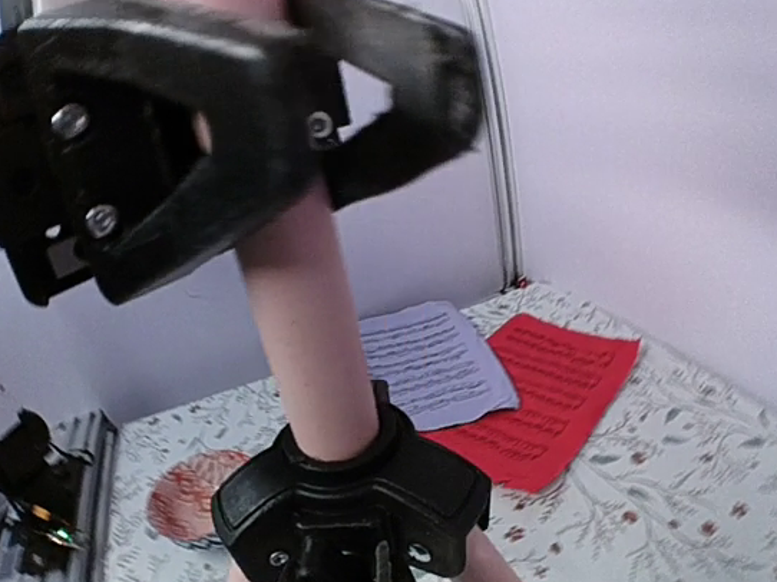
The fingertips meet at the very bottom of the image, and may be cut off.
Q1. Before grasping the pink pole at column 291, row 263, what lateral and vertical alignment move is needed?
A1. left by 0.009 m, then up by 0.063 m

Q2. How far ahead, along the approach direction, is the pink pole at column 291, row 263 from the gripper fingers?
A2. 0.014 m

